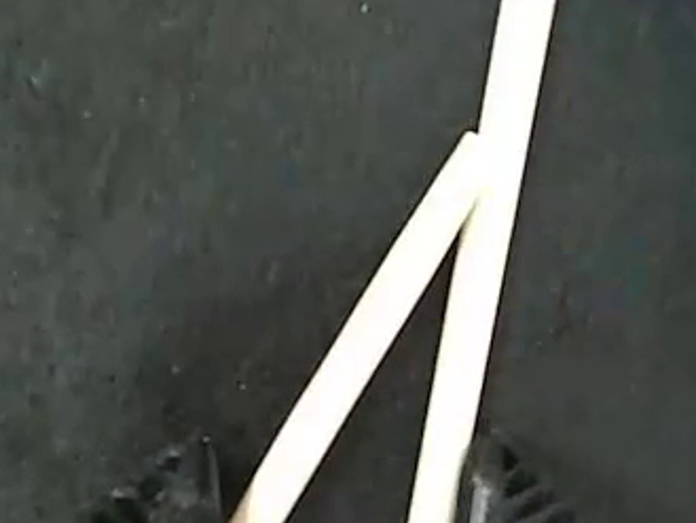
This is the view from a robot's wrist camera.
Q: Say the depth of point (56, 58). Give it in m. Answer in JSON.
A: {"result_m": 0.112}
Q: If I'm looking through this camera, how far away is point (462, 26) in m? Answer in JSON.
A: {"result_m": 0.120}
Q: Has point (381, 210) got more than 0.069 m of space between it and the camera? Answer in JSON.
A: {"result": true}
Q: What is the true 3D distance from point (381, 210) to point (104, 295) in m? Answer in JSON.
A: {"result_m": 0.036}
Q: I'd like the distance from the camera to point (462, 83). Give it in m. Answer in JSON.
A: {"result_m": 0.122}
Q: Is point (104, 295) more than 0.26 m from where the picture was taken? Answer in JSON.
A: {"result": false}
